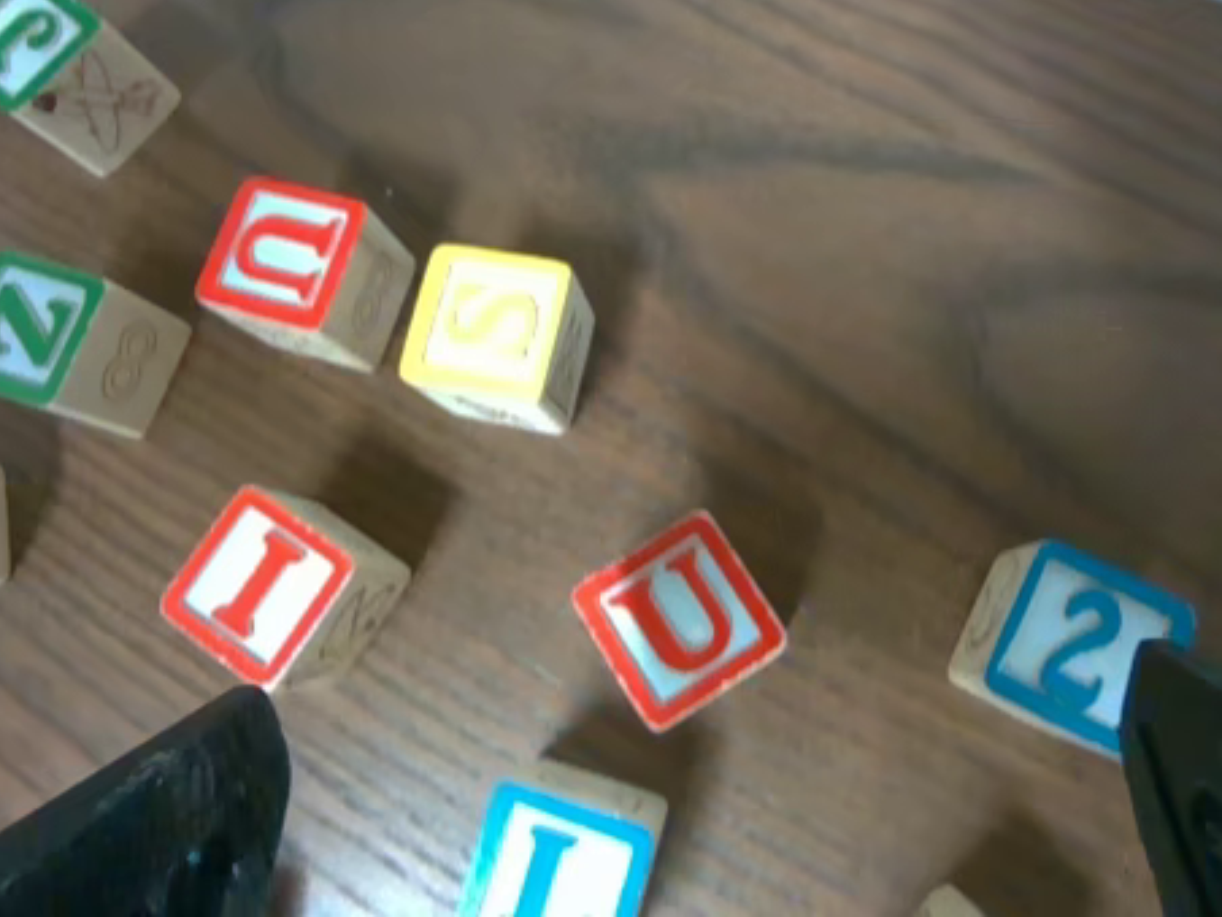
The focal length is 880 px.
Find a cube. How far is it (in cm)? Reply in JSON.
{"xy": [682, 623], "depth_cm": 16.0}
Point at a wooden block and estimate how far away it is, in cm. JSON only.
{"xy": [71, 347], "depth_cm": 18.3}
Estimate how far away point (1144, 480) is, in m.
0.19
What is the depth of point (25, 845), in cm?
6.6
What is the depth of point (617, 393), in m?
0.20
